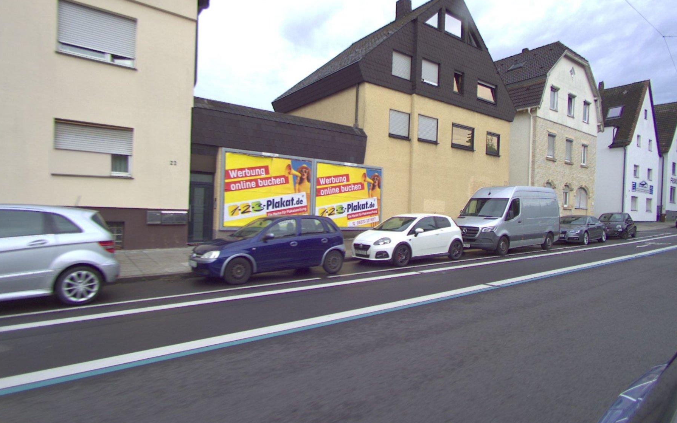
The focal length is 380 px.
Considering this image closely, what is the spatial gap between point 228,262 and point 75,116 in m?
6.75

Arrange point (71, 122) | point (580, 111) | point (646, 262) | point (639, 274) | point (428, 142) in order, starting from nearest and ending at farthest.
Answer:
point (639, 274)
point (71, 122)
point (646, 262)
point (428, 142)
point (580, 111)

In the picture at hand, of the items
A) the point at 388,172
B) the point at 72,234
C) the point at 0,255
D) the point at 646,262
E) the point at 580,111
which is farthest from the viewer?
the point at 580,111

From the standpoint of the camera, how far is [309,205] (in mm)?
15234

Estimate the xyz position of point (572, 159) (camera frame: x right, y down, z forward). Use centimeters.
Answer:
(1732, -368, 2820)

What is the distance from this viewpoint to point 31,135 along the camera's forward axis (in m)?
9.77

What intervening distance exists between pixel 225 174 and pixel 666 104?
57.1 metres

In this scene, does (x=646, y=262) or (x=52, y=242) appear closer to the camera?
(x=52, y=242)

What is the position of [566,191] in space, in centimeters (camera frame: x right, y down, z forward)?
(1723, -144, 2875)

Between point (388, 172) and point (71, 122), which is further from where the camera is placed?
point (388, 172)

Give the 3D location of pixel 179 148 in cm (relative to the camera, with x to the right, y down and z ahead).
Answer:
(-512, -196, 1198)

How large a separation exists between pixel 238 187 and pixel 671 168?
167 feet

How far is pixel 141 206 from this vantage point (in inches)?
448

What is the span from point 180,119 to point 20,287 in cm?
756

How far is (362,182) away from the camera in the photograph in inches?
664

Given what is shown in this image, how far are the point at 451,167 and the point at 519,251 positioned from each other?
704 cm

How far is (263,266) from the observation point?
26.7ft

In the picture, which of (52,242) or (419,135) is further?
(419,135)

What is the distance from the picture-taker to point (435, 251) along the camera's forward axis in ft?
37.7

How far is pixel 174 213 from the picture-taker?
11859 mm

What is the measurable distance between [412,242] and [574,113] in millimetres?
24939

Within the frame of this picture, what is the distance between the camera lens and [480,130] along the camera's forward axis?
21560 millimetres

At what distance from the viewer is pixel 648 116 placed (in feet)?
125
